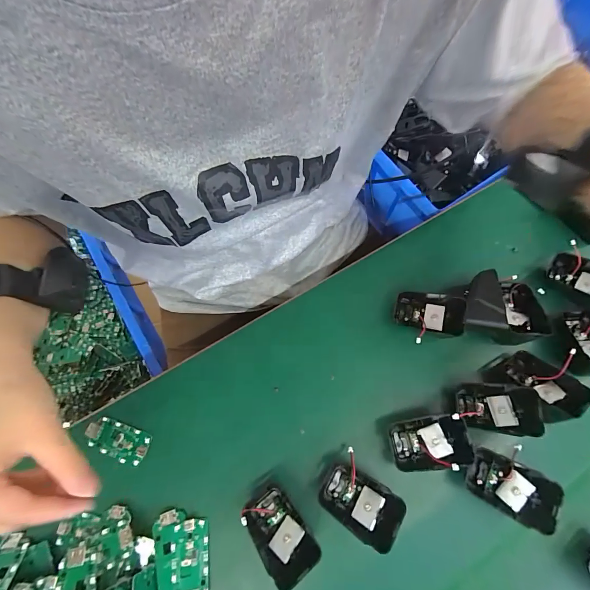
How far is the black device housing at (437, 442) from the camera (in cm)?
29.6
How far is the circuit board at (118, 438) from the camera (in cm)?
31.6
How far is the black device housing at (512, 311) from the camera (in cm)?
33.6
